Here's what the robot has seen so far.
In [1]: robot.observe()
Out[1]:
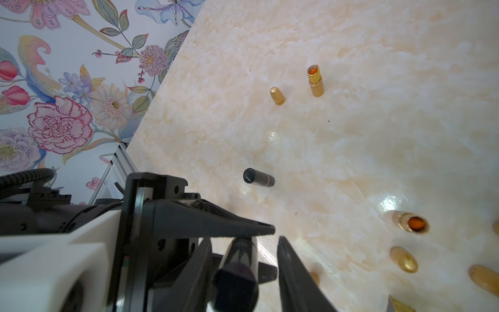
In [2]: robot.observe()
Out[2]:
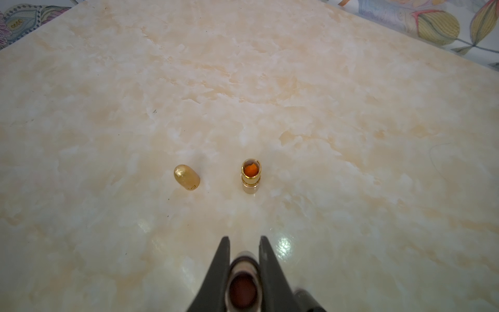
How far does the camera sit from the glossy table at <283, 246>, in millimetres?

Approx. 170 millimetres.

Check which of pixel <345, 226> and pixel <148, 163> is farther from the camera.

Pixel <148, 163>.

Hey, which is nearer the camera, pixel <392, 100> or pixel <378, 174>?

Pixel <378, 174>.

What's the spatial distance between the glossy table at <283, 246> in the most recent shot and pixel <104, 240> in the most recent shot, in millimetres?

Approx. 181 millimetres.

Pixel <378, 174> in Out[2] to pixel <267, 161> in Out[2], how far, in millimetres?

Approx. 124 millimetres.

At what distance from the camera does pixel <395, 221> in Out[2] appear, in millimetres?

Approx. 176 millimetres.

